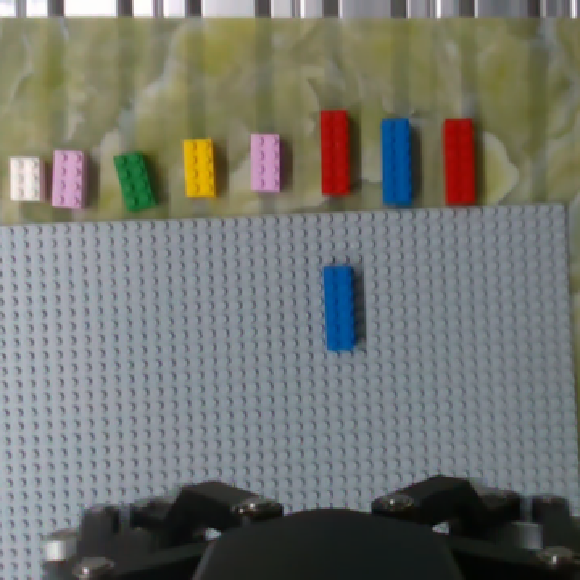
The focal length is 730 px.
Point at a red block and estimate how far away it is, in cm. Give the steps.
Position in the image: (459, 153)
Edge pixels: (458, 119), (461, 203)
Apparent span = sqrt((461 - 458)**2 + (203 - 119)**2) = 84 px
Real span ~ 4.7 cm
Distance = focal length * real span / apparent span = 730 * 4.7 / 84 = 40.8 cm
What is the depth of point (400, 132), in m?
0.408
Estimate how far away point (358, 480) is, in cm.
41.4
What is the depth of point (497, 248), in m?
0.415
